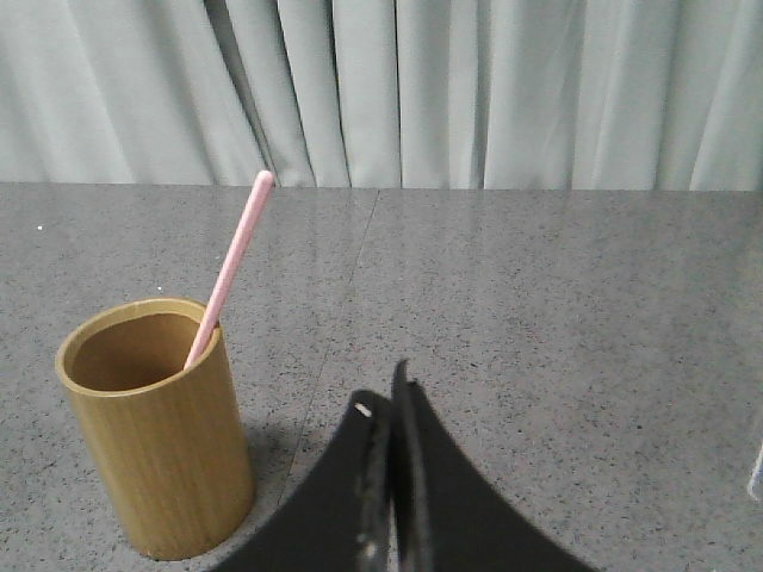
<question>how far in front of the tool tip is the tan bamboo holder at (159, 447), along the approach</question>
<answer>14.6 centimetres from the fingertips.</answer>
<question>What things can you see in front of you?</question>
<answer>A tan cup, a pink stick, a speckled grey surface, pale curtains, a white object at the right edge and your dark gripper.</answer>
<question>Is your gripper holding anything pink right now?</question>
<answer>No, it isn't.</answer>
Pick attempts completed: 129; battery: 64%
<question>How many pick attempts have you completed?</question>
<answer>I have completed 129 pick attempts.</answer>
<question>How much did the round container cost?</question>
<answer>I can't tell its price from a photo.</answer>
